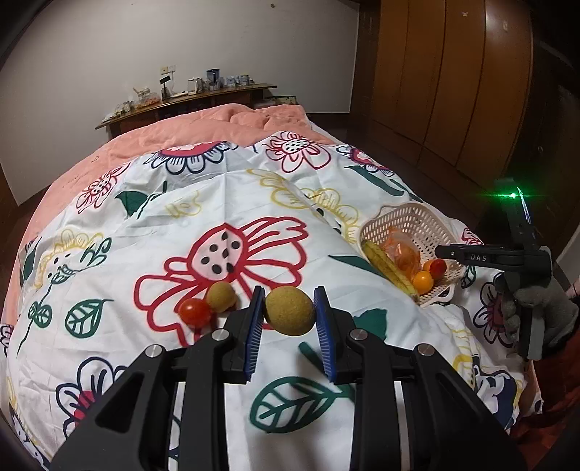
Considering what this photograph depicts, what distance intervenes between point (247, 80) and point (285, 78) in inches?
21.08

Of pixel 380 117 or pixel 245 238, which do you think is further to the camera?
pixel 380 117

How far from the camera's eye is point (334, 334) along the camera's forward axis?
0.082 meters

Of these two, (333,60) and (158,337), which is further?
(333,60)

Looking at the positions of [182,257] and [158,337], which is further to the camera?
[182,257]

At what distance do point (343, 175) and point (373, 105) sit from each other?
6.778ft

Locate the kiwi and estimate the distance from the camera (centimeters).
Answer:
(289, 311), 10.6 centimeters

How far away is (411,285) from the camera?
10.58 inches

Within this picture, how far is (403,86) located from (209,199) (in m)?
2.140

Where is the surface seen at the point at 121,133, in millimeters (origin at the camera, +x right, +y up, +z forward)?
(-1828, 1148, 1738)

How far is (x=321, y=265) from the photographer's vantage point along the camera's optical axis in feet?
0.711

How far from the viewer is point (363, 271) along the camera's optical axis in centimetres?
21.1

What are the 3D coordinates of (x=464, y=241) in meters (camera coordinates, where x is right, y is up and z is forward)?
(0.405, -0.008, 0.393)

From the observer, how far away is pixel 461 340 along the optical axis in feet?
0.509

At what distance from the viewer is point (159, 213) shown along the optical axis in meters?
0.282

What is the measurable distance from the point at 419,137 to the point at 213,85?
7.143 ft

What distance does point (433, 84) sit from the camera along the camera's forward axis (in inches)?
47.78

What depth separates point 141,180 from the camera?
406 mm
